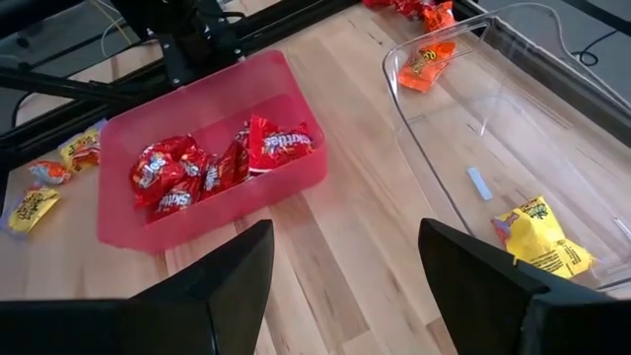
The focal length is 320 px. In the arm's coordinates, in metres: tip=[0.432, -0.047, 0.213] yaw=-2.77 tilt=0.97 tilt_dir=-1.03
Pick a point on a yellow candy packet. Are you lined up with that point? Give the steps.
Yellow candy packet: at (528, 230)
Spot straight below the gripper: (388, 329)
Gap right in the picture ≈ 0.130 m
Gap up in the picture ≈ 0.071 m
Picture right, in the arm's axes = (cos(yaw), sin(yaw)) = (cos(-2.77), sin(-2.77)) = (-0.932, -0.363)
Picture up, in the arm's axes = (-sin(yaw), cos(yaw)) = (0.363, -0.932)
Move = gap right · picture right + gap up · picture up = 0.130 · (-0.932, -0.363) + 0.071 · (0.363, -0.932) = (-0.095, -0.113) m
New position = tip + move = (0.432, -0.047) + (-0.095, -0.113) = (0.337, -0.160) m
Length of the move = √((-0.095)² + (-0.113)²) = 0.148 m
Lined up (within 0.02 m)? 0.148 ≥ 0.02, so no
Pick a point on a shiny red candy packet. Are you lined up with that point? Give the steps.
Shiny red candy packet: at (279, 146)
Spot straight below the gripper: (388, 329)
Gap right in the picture ≈ -0.107 m
Gap up in the picture ≈ 0.199 m
Picture right, in the arm's axes = (cos(yaw), sin(yaw)) = (cos(-2.77), sin(-2.77)) = (-0.932, -0.363)
Picture up, in the arm's axes = (-sin(yaw), cos(yaw)) = (0.363, -0.932)
Move = gap right · picture right + gap up · picture up = -0.107 · (-0.932, -0.363) + 0.199 · (0.363, -0.932) = (0.172, -0.147) m
New position = tip + move = (0.432, -0.047) + (0.172, -0.147) = (0.604, -0.194) m
Length of the move = √(0.172² + (-0.147)²) = 0.226 m
Lined up (within 0.02 m)? 0.226 ≥ 0.02, so no
